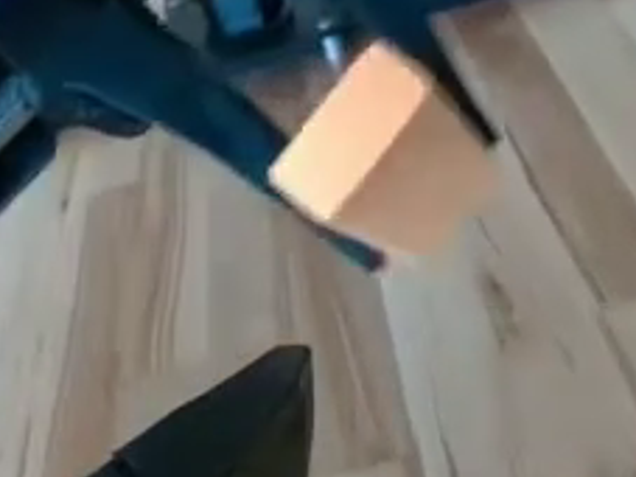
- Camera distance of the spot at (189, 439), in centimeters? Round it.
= 8
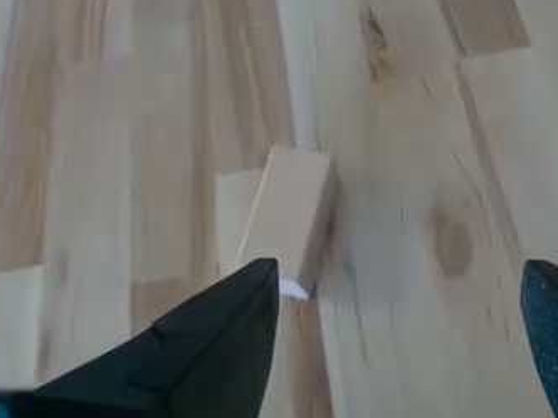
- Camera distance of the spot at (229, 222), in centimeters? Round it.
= 27
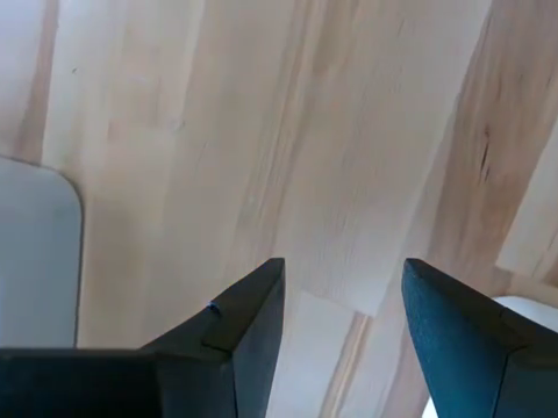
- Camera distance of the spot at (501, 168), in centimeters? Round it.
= 17
